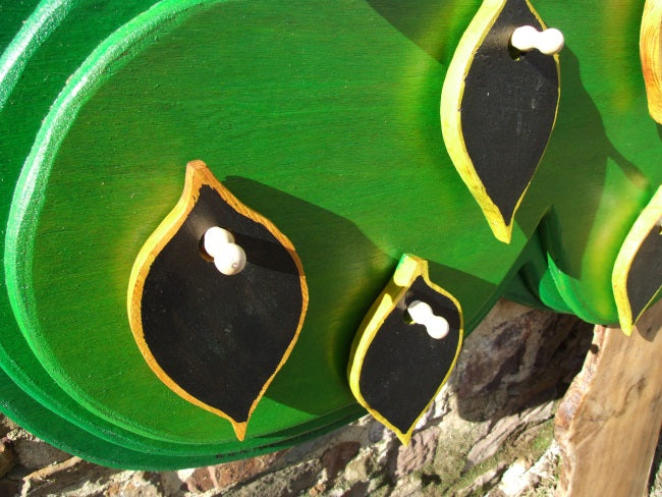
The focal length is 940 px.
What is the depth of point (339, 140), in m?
0.635
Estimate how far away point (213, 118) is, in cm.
58.4
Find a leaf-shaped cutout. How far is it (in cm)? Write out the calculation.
Position in the image: (217, 306)
Endpoints: (199, 161), (239, 438)
Apparent span = √((239 − 199)² + (438 − 161)²) = 280 px
Real span ≈ 18.0 cm
Depth = focal length × real span ÷ apparent span = 940 × 18.0 ÷ 280 = 60.4 cm
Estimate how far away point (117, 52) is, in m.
0.546
